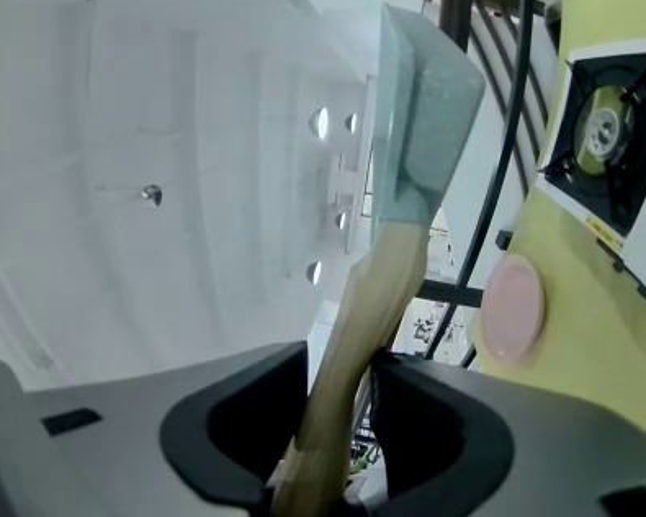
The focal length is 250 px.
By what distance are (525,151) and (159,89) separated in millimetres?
3848

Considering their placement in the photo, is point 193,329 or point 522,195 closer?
point 522,195

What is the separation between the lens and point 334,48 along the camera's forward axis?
3383mm

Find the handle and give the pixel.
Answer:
(345,367)

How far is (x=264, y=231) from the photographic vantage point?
524.1 centimetres

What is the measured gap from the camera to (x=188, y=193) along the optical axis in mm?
3161

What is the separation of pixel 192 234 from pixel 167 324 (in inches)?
53.00

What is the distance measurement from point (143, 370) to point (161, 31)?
4.20 m

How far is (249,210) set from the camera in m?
4.60

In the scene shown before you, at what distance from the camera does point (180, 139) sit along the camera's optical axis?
274.2 centimetres

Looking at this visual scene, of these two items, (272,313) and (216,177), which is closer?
(216,177)

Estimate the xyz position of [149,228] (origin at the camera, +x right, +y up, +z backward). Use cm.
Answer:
(-212.7, 31.1, -268.6)

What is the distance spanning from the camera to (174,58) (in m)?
2.14

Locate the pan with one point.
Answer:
(417, 130)

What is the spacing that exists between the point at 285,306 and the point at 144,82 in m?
5.52

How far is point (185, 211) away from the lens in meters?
3.19

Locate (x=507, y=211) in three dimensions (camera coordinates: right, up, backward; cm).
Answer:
(170.1, 38.3, -189.6)

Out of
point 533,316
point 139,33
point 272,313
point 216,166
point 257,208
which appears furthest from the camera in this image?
point 272,313

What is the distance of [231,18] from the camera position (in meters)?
1.91
